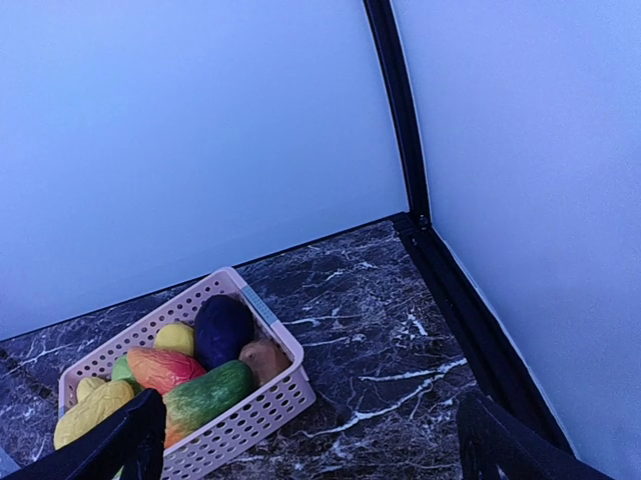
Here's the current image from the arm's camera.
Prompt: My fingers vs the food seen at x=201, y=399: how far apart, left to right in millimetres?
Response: Left 97 mm

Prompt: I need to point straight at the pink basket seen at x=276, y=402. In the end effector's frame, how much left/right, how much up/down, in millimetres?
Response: Left 34 mm / down 180 mm

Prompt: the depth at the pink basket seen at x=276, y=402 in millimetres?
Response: 300 mm

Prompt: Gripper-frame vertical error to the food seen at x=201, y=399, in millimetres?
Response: Down 154 mm

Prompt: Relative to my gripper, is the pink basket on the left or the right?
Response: Left

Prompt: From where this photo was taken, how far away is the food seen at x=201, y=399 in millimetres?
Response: 268 mm

